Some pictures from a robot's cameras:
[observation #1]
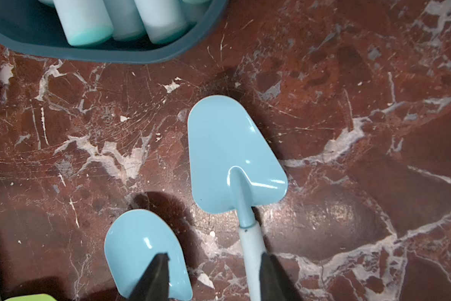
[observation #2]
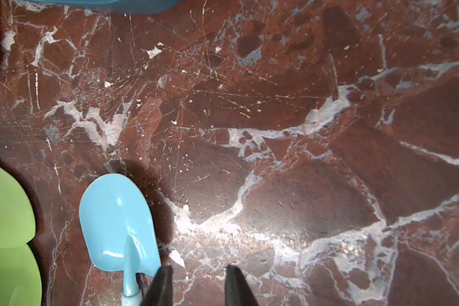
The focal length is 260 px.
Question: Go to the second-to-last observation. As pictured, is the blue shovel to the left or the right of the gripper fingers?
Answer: left

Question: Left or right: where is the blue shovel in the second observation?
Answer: left

